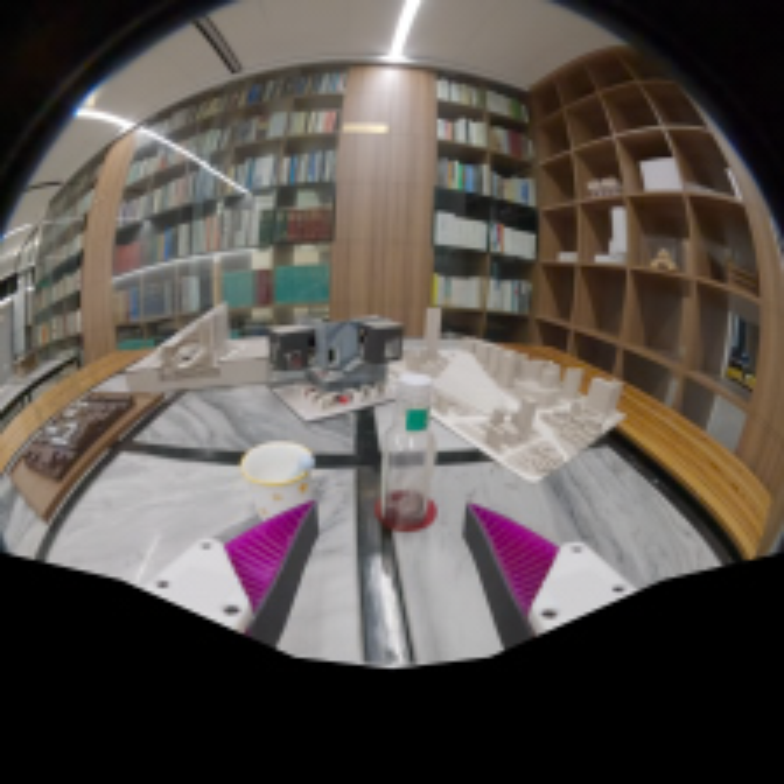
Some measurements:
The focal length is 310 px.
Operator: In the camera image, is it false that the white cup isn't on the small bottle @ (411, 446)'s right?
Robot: no
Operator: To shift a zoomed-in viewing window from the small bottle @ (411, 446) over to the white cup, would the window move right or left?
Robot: left
